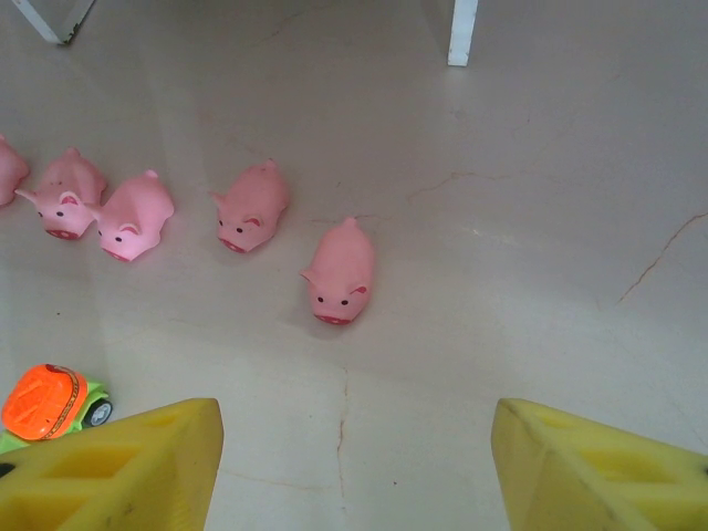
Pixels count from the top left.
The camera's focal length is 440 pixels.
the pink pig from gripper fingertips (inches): 4.3
